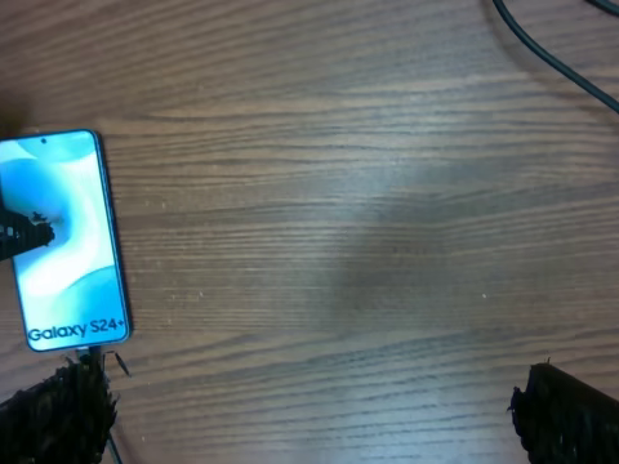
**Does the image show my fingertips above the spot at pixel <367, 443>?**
yes

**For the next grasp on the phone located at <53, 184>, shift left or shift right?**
left

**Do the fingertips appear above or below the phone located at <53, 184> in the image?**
below

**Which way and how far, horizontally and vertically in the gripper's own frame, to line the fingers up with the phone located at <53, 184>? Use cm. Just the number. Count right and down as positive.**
[-19.9, 2.5]

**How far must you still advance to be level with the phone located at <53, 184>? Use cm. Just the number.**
21.6

